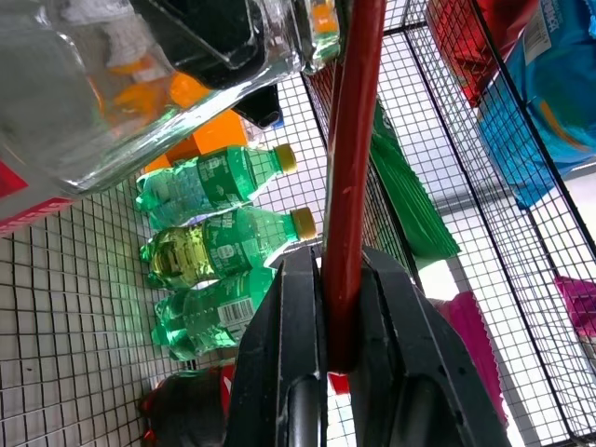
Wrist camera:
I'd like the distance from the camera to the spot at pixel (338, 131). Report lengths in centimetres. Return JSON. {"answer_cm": 7.1}
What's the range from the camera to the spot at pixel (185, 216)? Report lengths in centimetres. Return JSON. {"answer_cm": 35.1}
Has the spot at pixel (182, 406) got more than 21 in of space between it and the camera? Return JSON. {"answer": false}
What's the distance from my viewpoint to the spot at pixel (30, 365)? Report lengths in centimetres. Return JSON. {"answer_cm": 18.5}
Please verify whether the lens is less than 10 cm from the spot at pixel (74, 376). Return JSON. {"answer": false}
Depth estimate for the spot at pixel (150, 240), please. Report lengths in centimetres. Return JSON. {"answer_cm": 34.4}
